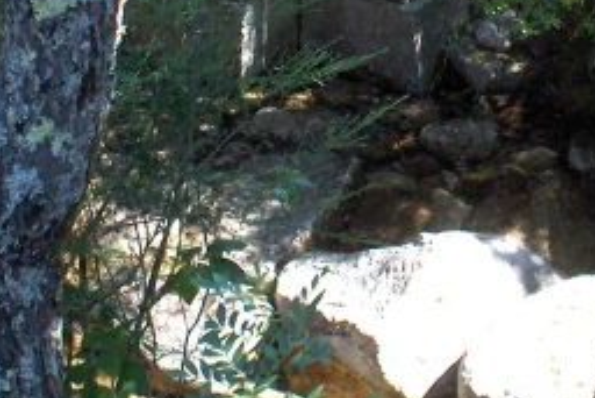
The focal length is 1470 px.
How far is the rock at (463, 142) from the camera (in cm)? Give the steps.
Endpoints: (419, 145), (499, 135)
Actual size: about 36.8 cm
Apparent size = sqrt((499 - 419)^2 + (145 - 135)^2) = 81 px
Distance = focal length * actual size / apparent size = 1470 * 36.8 / 81 = 667.9 cm
